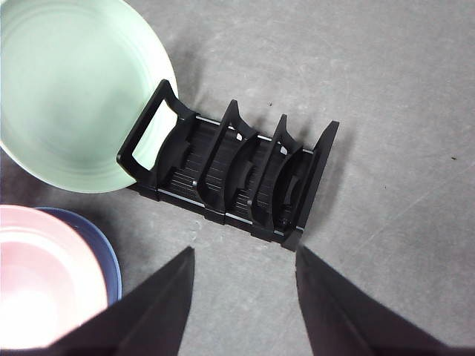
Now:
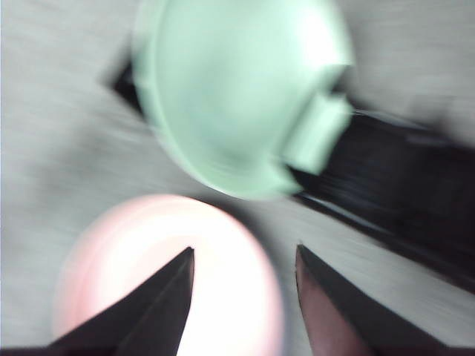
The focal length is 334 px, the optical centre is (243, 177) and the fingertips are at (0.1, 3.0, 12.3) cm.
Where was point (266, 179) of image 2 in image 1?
[116, 176]
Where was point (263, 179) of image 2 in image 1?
[113, 175]
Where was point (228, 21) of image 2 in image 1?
[69, 48]
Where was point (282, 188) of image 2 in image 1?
[130, 182]
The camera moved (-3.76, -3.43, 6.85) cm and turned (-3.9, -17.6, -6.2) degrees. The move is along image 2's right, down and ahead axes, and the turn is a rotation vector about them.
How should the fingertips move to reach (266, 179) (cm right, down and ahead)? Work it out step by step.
Same point in image 1: (116, 176)
Lens distortion: small
With the camera's turn undone = (116, 176) rotated by (3.9, 17.6, 6.2) degrees = (226, 146)
Shift in x = 226 - 266 = -40 px
Pixels from centre = 226 - 243 = -17 px
Depth = (focal length * move right - pixels from centre * move ahead) / shift = (334 * (-3.76) - (-17) * 6.85) / (-40) = (-1255.84 - (-116.45)) / (-40) = -1139.39 / (-40) = 28.5 cm
Right of the camera = (x - centre x) * depth / focal length = (266 - 243) * 28.5 / 334 = 2.0 cm
Down from the camera = (y - centre y) * depth / focal length = (179 - 177) * 28.5 / 334 = 0.2 cm
From the fingertips = (right, down, depth) - fingertips = (2.0, 0.2, 28.5) - (0.1, 3.0, 12.3) = (1.9, -2.8, 16.2) cm
Is that point where the fingertips would close? no
